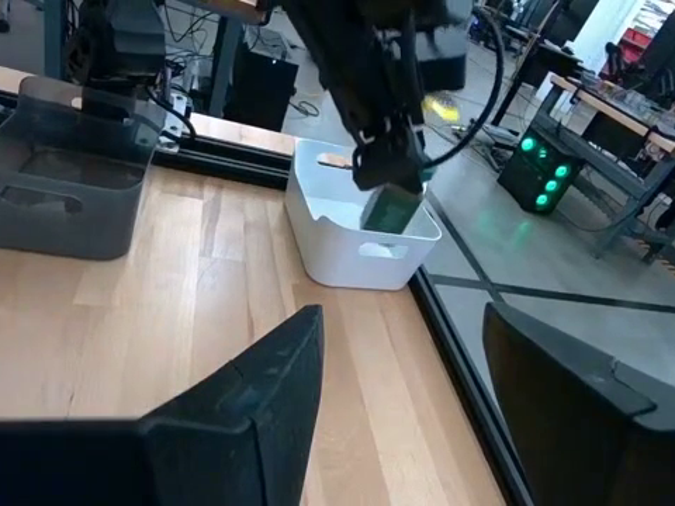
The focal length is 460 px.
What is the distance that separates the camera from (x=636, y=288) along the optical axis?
2.942 metres

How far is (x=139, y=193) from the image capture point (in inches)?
15.75

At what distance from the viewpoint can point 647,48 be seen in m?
3.476

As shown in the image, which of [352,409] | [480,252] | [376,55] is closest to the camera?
[376,55]

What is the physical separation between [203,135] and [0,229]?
303 mm

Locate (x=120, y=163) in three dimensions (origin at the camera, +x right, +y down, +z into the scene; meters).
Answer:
(-0.255, -0.105, 0.548)

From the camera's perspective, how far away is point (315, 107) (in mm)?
3706

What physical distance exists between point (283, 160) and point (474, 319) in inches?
63.40

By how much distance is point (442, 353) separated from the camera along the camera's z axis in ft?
1.526

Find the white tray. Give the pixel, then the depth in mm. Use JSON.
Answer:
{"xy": [359, 231], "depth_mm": 448}

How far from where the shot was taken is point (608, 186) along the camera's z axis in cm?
355.6

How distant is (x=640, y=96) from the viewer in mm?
3377

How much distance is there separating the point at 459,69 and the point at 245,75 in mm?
2040

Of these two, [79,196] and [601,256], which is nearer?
[79,196]

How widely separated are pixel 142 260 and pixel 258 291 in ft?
0.362

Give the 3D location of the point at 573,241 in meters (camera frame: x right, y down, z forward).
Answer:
(1.706, -0.087, 3.244)

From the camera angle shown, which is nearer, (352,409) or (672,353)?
(352,409)

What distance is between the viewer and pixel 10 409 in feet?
0.960
